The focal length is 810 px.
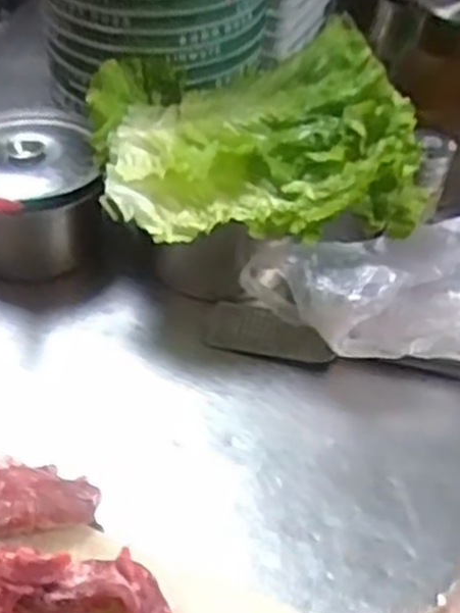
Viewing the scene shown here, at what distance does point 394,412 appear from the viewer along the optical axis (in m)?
0.66

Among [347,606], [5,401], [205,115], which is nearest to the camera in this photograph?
[347,606]

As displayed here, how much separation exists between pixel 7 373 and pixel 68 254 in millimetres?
125

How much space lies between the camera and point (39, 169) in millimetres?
717

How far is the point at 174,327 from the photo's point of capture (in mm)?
695

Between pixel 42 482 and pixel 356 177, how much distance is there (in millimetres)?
317

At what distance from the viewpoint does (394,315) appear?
2.054 feet

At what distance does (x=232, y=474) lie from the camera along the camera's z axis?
0.58 m

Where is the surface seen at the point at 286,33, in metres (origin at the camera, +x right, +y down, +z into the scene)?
(0.059, -0.310, 1.010)

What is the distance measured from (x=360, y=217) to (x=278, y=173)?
69mm

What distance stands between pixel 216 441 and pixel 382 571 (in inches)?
5.84

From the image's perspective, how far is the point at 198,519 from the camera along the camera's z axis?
54.5 cm

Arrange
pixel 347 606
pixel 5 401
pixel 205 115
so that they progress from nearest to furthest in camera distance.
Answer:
pixel 347 606 → pixel 5 401 → pixel 205 115

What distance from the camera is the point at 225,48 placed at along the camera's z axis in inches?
31.22

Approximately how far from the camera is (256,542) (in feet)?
1.77

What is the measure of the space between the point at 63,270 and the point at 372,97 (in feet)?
0.94

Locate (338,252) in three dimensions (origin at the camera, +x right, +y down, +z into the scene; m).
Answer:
(0.080, -0.038, 0.644)

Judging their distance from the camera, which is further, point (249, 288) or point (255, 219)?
point (249, 288)

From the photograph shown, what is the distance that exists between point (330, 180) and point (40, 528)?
1.085 feet

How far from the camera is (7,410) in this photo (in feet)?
2.03

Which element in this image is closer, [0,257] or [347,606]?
[347,606]

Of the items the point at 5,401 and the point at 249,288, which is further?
the point at 249,288

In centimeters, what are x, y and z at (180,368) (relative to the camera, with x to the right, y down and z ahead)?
(-4.1, 5.1, 66.0)
